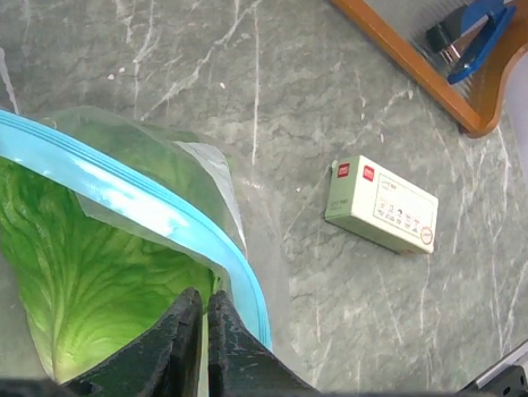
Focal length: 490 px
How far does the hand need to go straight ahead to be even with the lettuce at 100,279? 0.048m.
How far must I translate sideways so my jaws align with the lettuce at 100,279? Left: 0.052m.
